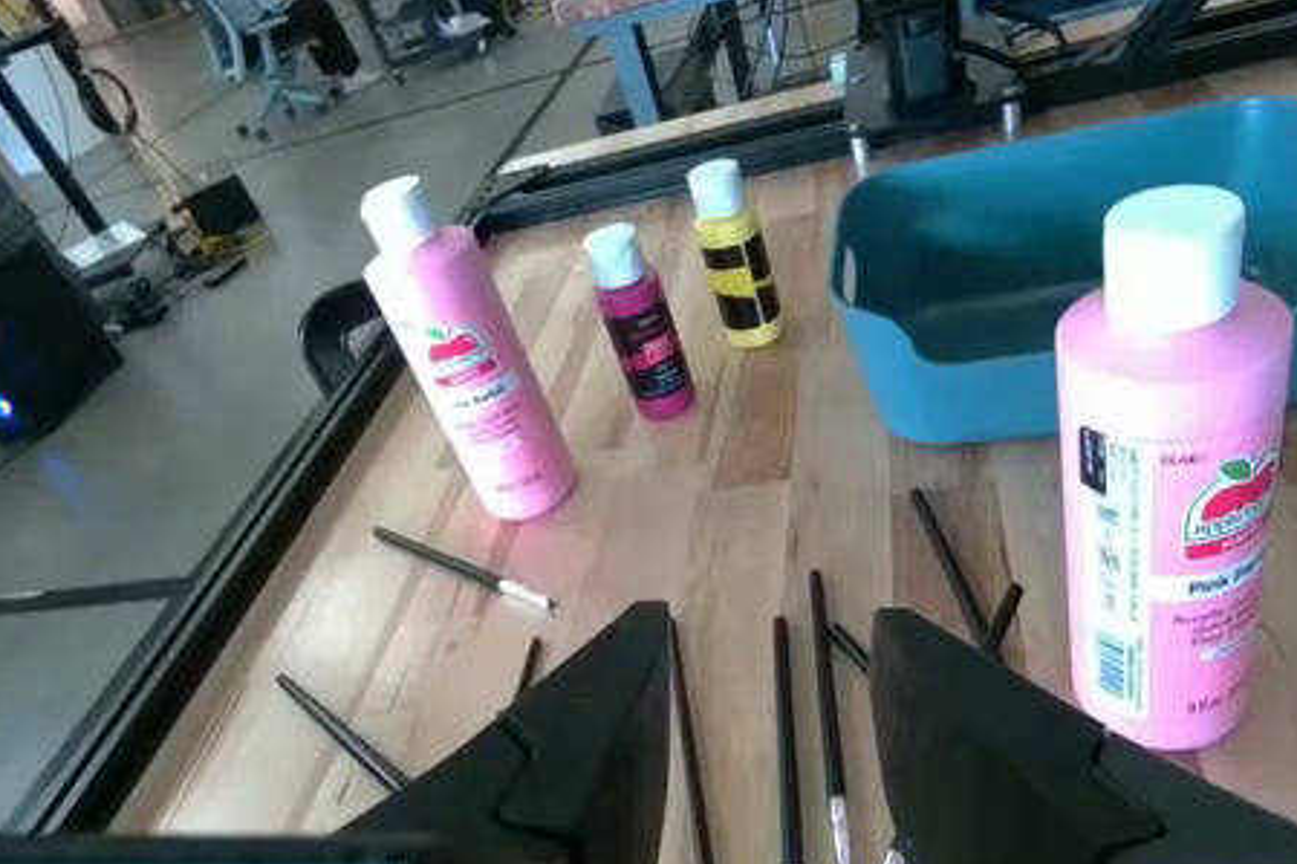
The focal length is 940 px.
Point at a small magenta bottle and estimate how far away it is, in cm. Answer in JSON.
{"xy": [631, 296], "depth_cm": 45.2}
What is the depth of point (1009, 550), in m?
0.356
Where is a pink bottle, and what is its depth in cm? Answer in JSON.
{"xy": [1177, 339], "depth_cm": 20.5}
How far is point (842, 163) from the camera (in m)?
0.694
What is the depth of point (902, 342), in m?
0.361
